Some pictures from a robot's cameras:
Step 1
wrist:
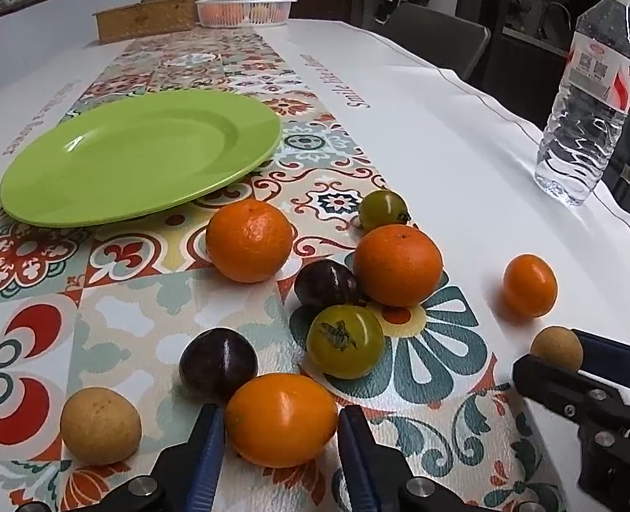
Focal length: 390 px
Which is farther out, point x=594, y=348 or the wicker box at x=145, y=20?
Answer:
The wicker box at x=145, y=20
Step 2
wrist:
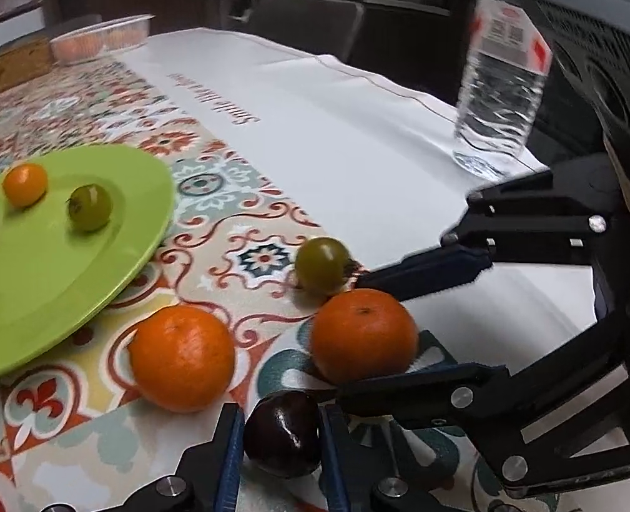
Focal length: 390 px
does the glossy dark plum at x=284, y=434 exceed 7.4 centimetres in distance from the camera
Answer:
Yes
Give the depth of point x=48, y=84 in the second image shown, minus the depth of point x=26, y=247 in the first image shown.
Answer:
38.0 centimetres
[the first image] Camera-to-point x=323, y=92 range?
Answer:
41.4 centimetres
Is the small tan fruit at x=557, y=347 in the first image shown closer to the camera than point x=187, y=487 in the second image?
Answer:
No
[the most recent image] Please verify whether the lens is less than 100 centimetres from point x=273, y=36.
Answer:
Yes
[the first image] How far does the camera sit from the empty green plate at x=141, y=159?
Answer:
26.1 centimetres
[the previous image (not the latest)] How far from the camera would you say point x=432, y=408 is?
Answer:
13.9 centimetres
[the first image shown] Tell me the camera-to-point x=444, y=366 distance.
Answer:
15.6 centimetres
